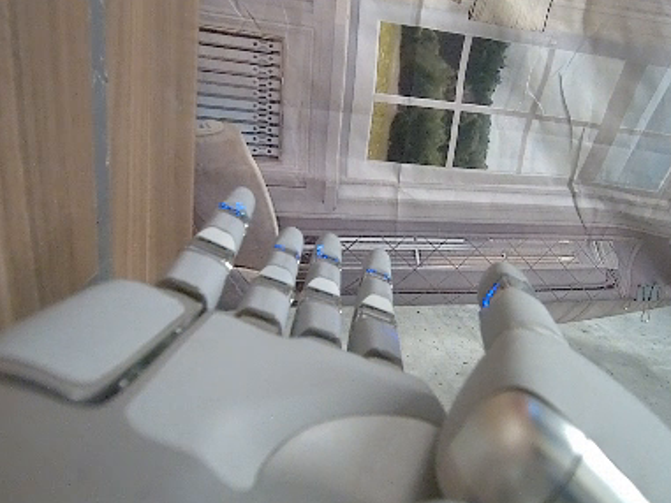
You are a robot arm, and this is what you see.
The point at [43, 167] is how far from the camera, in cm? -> ~18.5 centimeters
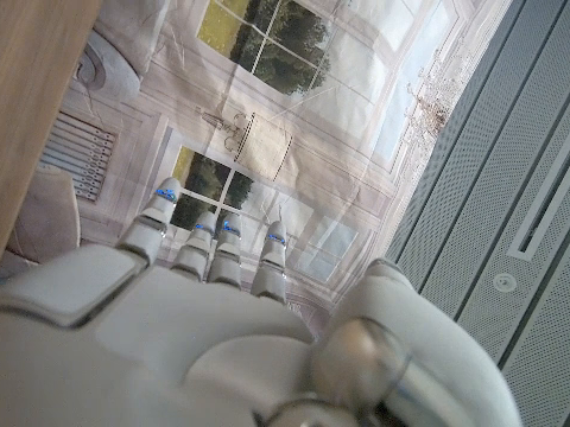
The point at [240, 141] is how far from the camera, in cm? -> ~59.8 centimeters
